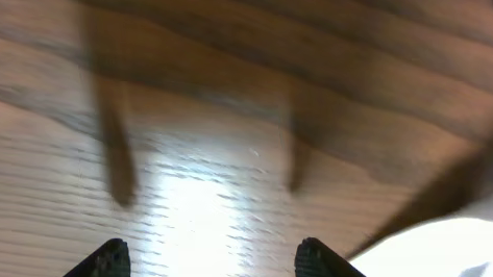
**Figure out the distance from the fingertips to the white garment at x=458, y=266.**
It's 0.097 m.

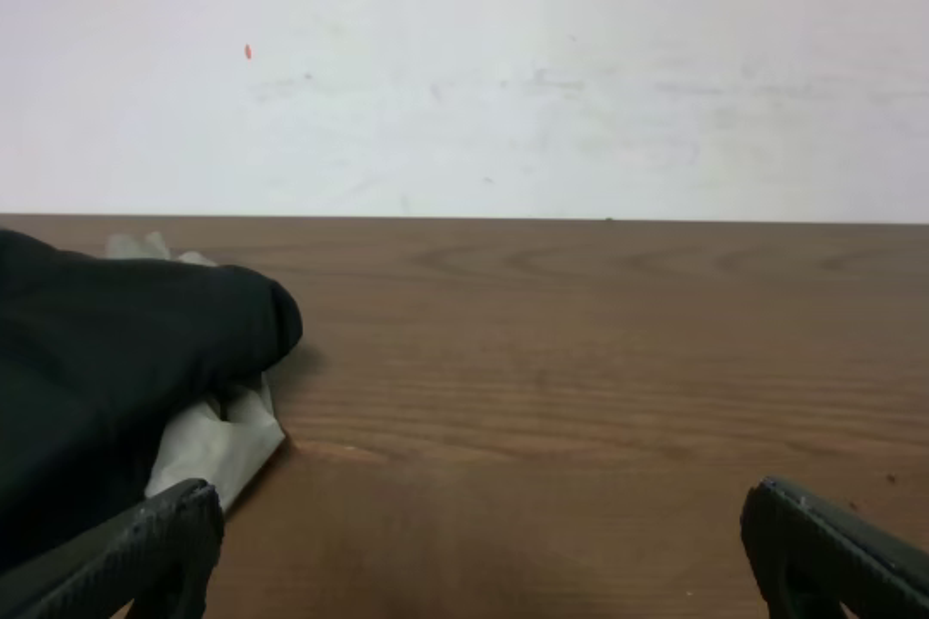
**Figure out the distance from the fingertips to the garment at x=86, y=343.**
It's 0.236 m.

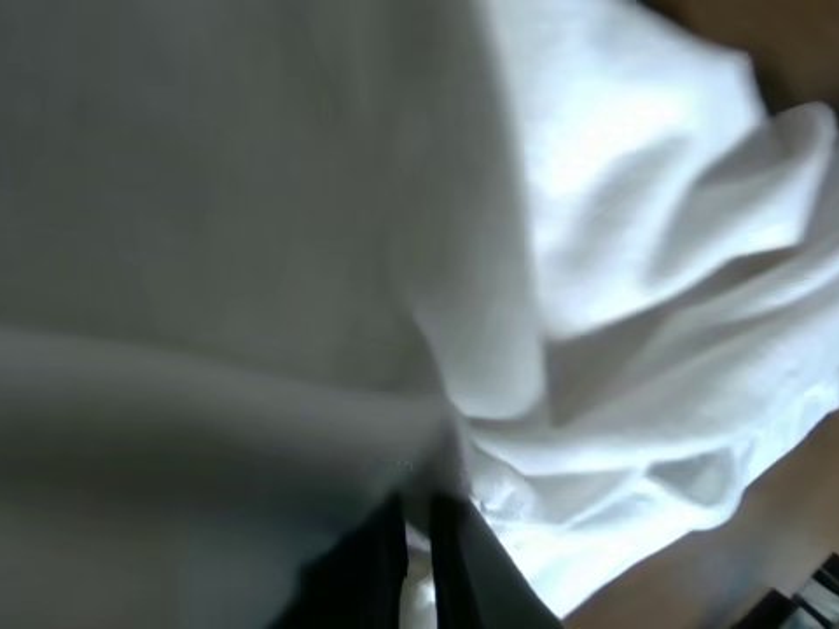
**Figure out the distance from the fingertips to the white cloth at x=561, y=238.**
It's 0.058 m.

